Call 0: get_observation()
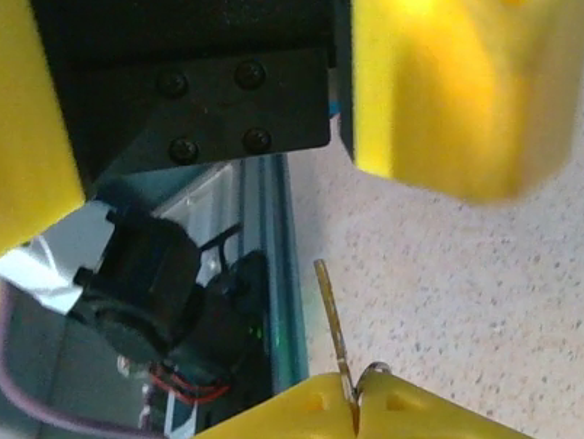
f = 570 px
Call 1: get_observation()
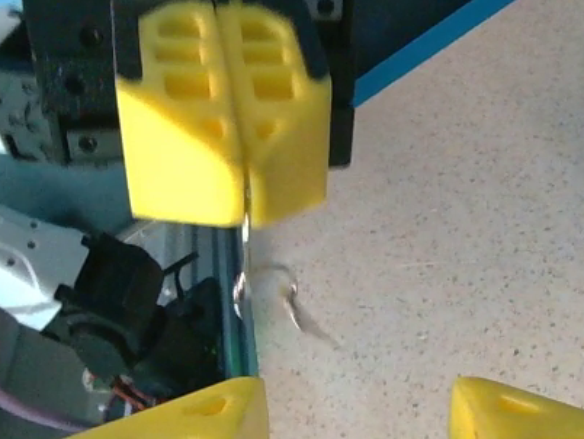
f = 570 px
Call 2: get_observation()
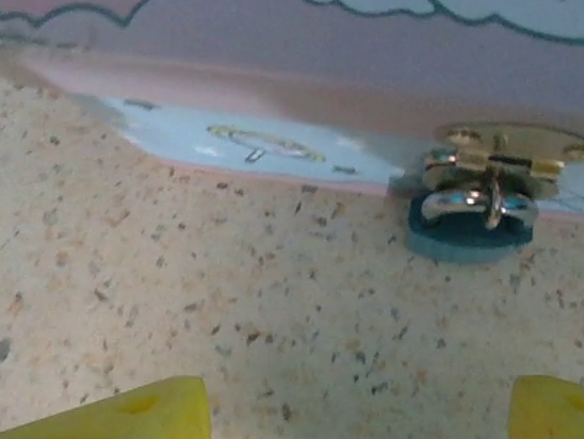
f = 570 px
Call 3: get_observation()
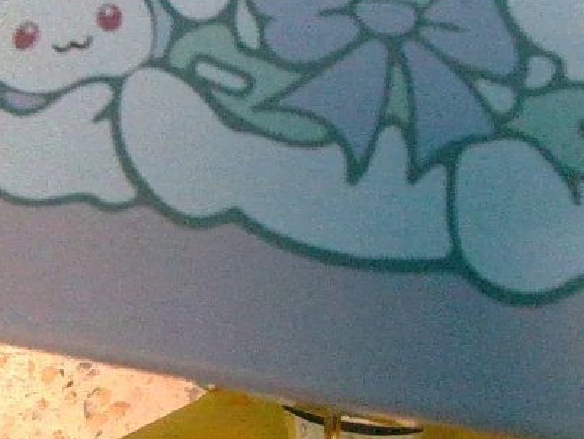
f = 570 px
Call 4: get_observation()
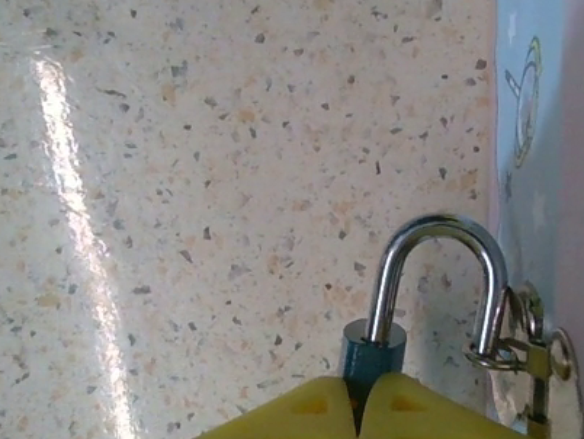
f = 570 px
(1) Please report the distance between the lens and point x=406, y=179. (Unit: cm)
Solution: ~13.1 centimeters
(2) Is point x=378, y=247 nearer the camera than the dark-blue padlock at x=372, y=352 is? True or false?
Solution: false
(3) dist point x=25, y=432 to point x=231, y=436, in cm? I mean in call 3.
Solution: ~6.2 centimeters
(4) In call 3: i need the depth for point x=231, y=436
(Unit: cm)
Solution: ~7.4 centimeters
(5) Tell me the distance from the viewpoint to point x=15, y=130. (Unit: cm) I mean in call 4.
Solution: ~14.5 centimeters
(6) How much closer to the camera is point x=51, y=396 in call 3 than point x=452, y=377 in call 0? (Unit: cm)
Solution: 21.6 centimeters
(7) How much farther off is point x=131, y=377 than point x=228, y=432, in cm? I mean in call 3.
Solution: ~4.1 centimeters
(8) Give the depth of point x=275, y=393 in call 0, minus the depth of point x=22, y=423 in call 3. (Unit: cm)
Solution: 30.8 centimeters
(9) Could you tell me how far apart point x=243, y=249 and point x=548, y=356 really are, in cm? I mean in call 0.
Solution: ~33.6 centimeters
